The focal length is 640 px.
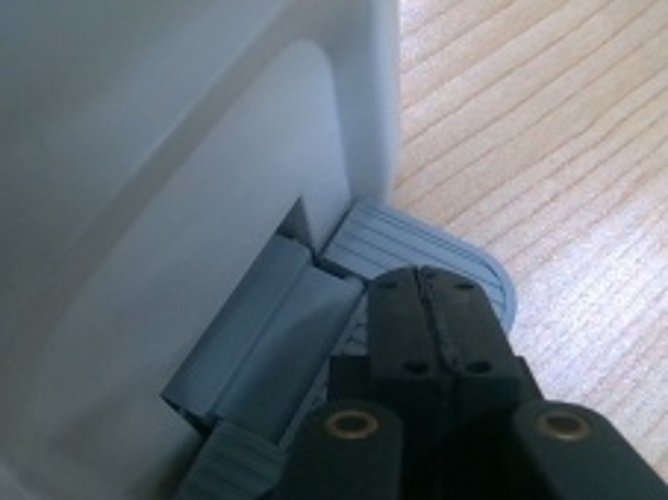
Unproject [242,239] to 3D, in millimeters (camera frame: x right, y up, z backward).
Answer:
(-13, 1, -95)

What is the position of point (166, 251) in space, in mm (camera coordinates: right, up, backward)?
(-20, 0, -77)

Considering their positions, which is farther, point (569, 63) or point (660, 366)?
point (569, 63)

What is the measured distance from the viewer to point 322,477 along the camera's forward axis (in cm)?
6.0

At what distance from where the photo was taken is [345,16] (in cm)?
8.8

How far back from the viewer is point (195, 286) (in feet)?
0.29

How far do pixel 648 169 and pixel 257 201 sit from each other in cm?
9.5

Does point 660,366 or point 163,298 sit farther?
point 660,366

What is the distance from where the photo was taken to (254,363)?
0.09 m

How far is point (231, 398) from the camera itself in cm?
9.1

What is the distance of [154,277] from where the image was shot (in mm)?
76

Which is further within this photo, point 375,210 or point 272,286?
point 375,210

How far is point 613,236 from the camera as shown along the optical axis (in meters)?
0.13

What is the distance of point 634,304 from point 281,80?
0.08 metres

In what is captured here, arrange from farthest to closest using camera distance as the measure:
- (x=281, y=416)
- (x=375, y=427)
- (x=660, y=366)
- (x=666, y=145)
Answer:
(x=666, y=145) > (x=660, y=366) > (x=281, y=416) > (x=375, y=427)

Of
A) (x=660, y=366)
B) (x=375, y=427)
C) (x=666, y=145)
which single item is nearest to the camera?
(x=375, y=427)

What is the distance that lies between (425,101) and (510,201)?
0.04 meters

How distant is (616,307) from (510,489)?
0.230 ft

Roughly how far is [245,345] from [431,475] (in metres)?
0.03

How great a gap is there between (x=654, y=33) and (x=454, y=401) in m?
0.13

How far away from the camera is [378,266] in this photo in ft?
0.35

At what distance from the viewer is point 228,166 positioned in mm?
82

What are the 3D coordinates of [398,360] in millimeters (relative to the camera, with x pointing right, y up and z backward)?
(8, -14, -78)
